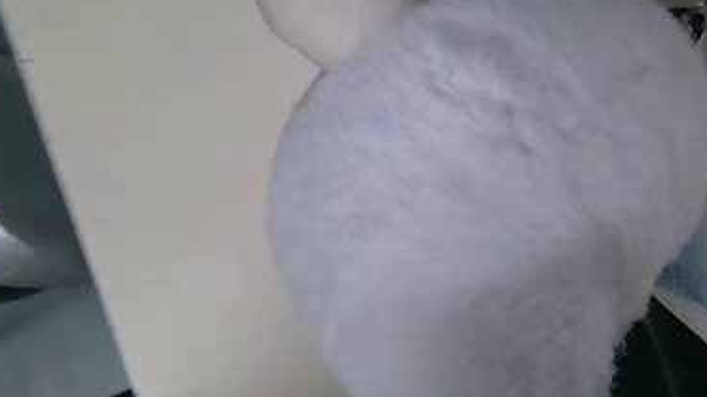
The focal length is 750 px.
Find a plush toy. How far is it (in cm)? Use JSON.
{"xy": [491, 177], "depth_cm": 6.2}
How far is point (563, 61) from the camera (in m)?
0.065
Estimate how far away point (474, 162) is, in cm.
6.2
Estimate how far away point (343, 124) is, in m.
0.066
